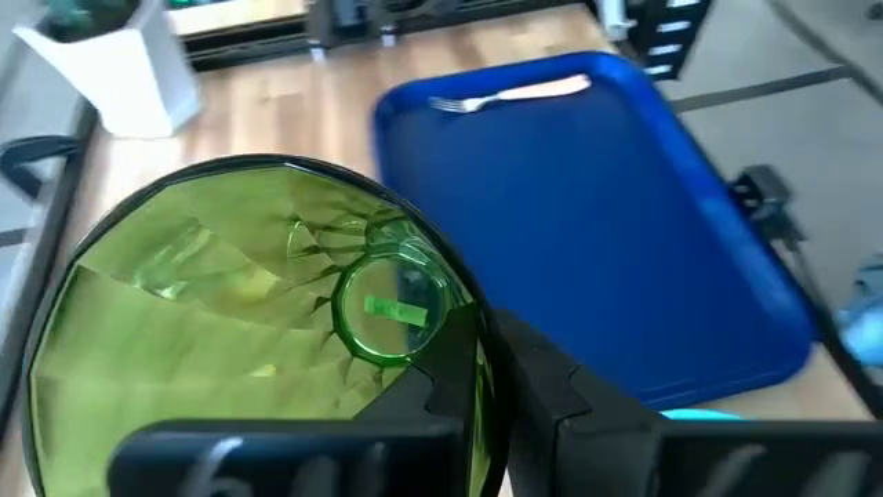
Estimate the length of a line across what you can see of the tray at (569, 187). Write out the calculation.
Physical size ≈ 47.5 cm
Edge pixels: (465, 73), (746, 390)
Size in pixels = √((746 - 465)² + (390 - 73)²) = 424 px
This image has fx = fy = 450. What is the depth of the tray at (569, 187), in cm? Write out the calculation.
Depth = focal length · physical size / size in pixels = 450 · 47.5 / 424 = 50.4 cm
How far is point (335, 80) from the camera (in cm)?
64.0
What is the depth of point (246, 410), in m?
0.130
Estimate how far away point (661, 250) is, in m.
0.459
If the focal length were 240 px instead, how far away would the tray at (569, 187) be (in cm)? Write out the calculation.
Depth = focal length · physical size / size in pixels = 240 · 47.5 / 424 = 26.9 cm
